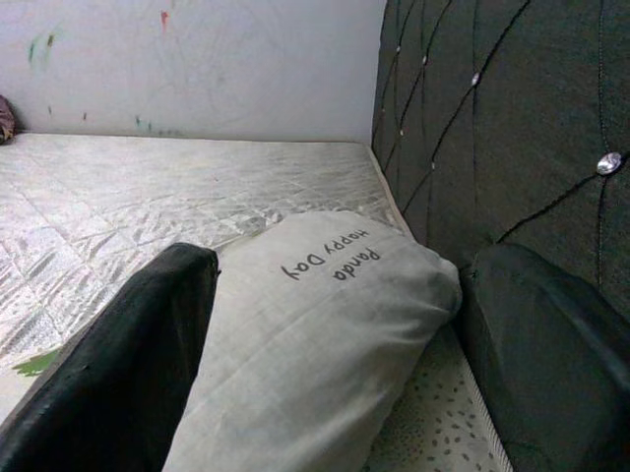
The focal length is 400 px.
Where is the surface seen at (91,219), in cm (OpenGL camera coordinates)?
(-48.5, 2.7, -86.9)

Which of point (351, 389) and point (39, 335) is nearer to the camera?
point (351, 389)

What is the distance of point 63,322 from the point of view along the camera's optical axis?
60.0cm

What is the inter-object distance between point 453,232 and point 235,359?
399 mm

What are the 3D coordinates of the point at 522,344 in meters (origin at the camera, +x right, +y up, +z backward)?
(0.043, -0.023, -0.083)

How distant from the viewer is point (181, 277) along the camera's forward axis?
77 mm

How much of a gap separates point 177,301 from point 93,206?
0.985 meters

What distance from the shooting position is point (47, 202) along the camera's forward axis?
93.6cm

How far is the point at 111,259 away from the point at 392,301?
0.548 m

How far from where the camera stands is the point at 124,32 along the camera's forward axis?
4.070ft

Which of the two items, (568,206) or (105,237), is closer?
(568,206)

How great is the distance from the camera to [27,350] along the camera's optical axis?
55.1 cm

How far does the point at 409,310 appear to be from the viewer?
1.545 ft

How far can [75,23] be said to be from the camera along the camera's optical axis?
1.231 meters

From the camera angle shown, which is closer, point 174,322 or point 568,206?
point 174,322

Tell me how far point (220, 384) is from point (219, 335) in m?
0.051

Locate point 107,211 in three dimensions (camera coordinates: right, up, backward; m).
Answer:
(-0.466, 0.045, -0.902)

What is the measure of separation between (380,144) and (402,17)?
0.344 meters

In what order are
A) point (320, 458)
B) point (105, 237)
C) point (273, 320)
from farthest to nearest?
point (105, 237) > point (273, 320) > point (320, 458)

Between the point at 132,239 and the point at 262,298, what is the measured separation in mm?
506

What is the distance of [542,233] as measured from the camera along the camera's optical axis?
388 mm

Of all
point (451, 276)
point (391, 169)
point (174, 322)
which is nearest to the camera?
point (174, 322)

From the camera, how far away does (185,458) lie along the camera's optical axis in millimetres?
282
